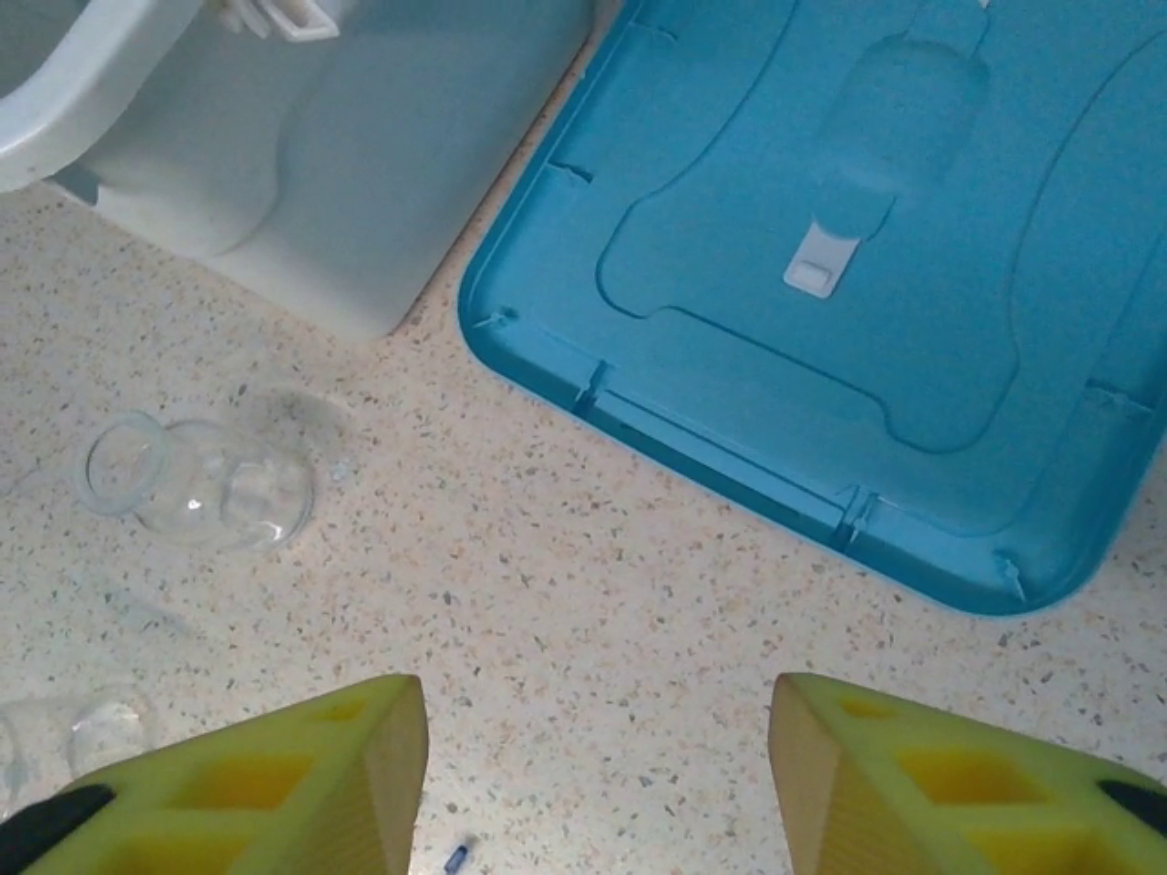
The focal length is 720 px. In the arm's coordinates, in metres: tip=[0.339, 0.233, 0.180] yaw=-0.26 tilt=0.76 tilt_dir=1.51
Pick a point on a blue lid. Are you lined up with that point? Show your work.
Blue lid: at (828, 250)
Going straight down, the gripper lands at: (683, 673)
Error right in the image: about 0.062 m
Error up in the image: about 0.153 m
Image right, in the arm's axes = (cos(yaw), sin(yaw)) = (cos(-0.26), sin(-0.26)) = (0.966, -0.257)
Image up, in the arm's axes = (-sin(yaw), cos(yaw)) = (0.257, 0.966)
Move = error right * image right + error up * image up = 0.062 * (0.966, -0.257) + 0.153 * (0.257, 0.966) = (0.099, 0.132) m
Goal = tip + move = (0.339, 0.233) + (0.099, 0.132) = (0.438, 0.365) m
Distance to move = sqrt(0.099^2 + 0.132^2) = 0.165 m
Lined up (within 0.02 m)? 0.165 >= 0.02, so no
